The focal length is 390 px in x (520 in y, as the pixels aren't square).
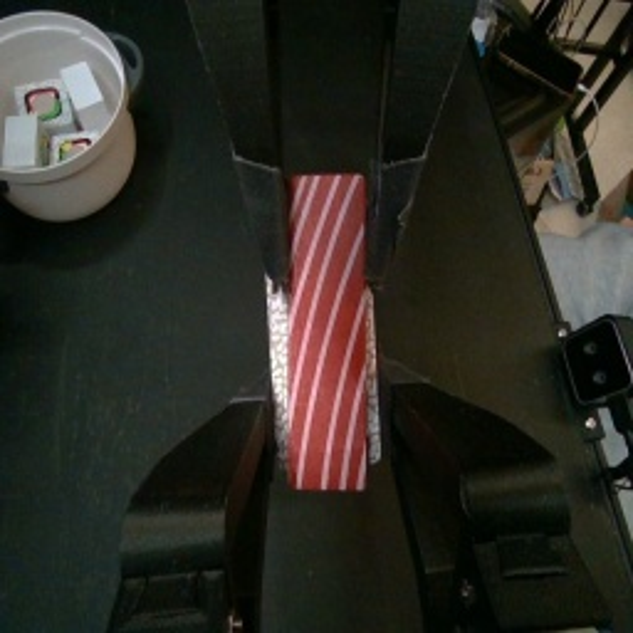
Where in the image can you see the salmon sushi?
(327, 310)

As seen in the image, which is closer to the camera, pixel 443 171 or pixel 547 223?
pixel 443 171

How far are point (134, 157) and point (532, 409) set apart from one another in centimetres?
40.4

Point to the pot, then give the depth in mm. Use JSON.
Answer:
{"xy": [92, 186], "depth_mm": 319}

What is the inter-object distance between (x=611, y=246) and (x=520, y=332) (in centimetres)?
34.5

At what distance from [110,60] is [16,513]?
0.28 meters

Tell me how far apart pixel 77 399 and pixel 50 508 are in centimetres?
5.9

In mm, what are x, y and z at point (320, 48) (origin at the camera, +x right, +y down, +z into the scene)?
(3, -232, 440)

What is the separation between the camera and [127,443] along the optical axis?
290 mm

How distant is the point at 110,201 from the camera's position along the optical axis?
0.34 m

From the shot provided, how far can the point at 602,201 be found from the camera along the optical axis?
1.40 m

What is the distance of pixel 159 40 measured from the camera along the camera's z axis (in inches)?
16.23

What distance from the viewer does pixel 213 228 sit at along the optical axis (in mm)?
354

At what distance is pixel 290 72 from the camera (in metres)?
0.42

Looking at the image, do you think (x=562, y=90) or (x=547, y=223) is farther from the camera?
(x=547, y=223)

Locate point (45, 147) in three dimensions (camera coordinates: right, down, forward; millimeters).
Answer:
(-232, -110, 327)

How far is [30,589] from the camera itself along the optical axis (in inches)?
10.08

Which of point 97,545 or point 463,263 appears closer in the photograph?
point 97,545

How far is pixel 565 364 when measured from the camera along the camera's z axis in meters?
0.36
